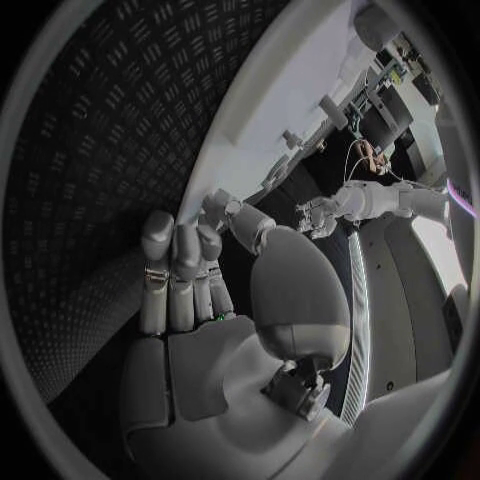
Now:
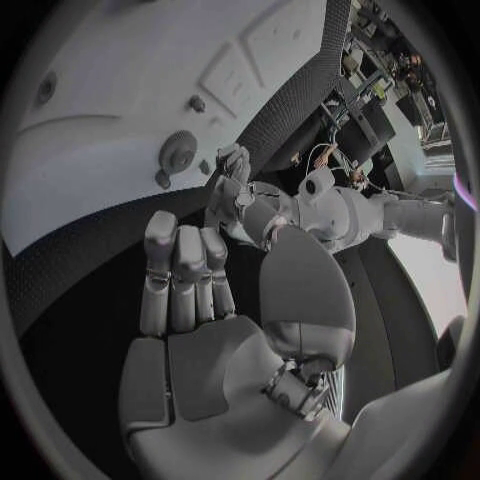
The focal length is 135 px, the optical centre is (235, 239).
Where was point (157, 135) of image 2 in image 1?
[276, 161]
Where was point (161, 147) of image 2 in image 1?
[273, 167]
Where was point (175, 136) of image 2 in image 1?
[282, 161]
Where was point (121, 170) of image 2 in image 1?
[255, 183]
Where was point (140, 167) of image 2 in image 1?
[260, 180]
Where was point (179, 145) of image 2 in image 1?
[283, 167]
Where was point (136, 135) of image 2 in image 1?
[271, 163]
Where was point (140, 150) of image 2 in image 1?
[267, 171]
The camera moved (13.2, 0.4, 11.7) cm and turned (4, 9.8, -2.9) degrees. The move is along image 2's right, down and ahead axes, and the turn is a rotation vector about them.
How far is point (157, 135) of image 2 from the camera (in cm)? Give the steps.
Match in image 1: (276, 161)
Lens distortion: too large to triangulate
Depth ~ 12.5 cm
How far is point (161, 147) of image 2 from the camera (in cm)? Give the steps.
Match in image 1: (273, 167)
Lens distortion: too large to triangulate
Depth ~ 14.4 cm
